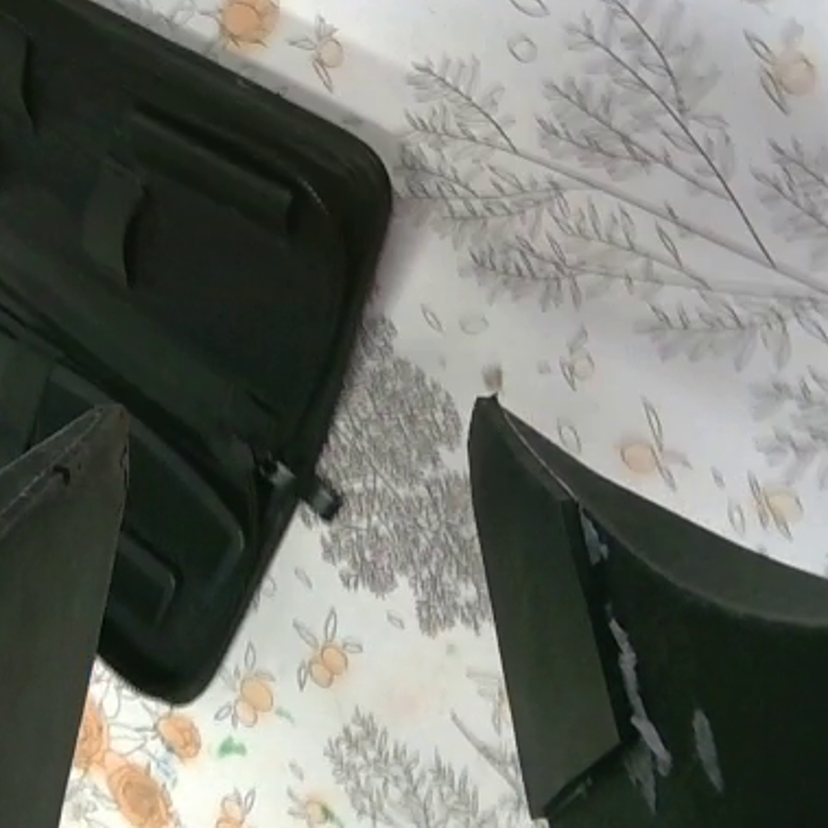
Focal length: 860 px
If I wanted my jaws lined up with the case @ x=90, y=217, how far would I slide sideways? Left by 6.5 centimeters
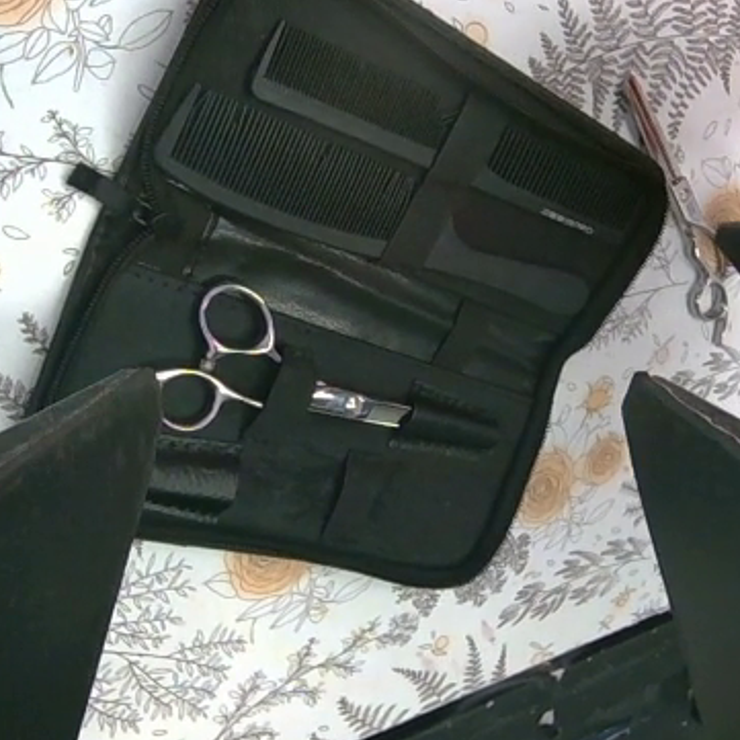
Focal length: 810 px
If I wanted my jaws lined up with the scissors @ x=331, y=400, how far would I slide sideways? Left by 2.6 centimeters
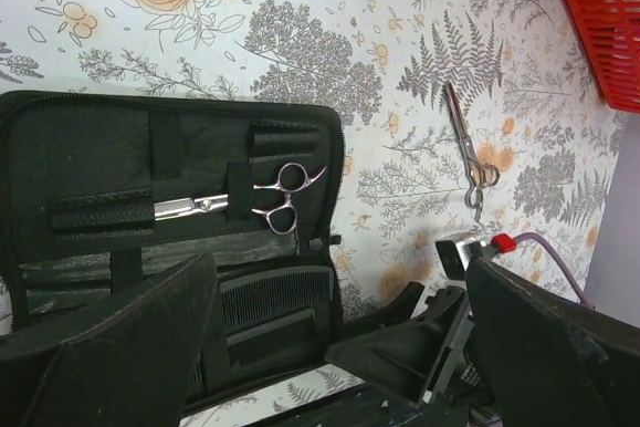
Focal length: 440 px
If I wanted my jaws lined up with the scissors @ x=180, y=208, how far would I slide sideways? Left by 10.5 centimeters
